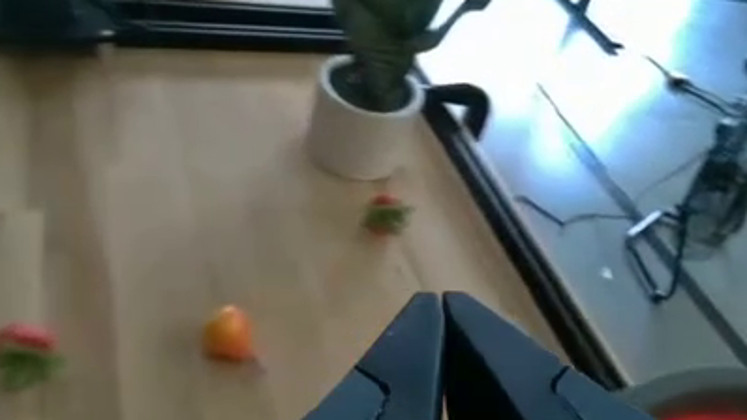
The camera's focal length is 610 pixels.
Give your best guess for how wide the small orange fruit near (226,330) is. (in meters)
0.029 meters
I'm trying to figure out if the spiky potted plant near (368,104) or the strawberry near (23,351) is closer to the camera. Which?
the strawberry
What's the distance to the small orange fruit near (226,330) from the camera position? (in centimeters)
38.2 centimeters
